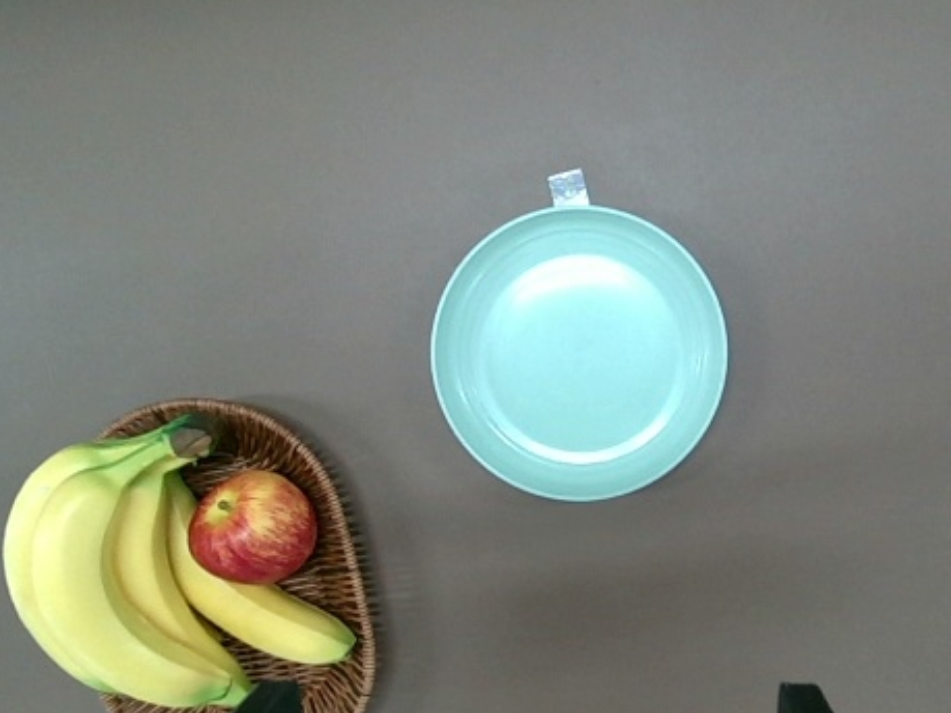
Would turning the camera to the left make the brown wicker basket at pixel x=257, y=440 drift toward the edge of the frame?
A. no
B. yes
A
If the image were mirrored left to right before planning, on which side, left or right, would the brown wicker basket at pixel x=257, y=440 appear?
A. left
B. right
B
